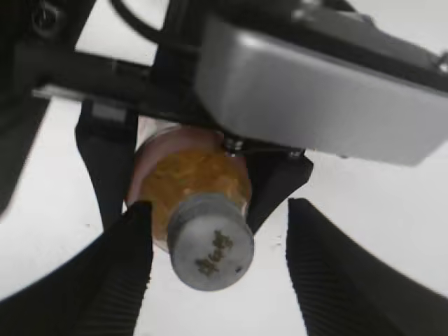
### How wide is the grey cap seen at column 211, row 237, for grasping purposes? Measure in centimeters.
Maybe 3 cm.

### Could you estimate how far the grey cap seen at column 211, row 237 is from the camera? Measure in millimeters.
The depth is 109 mm.

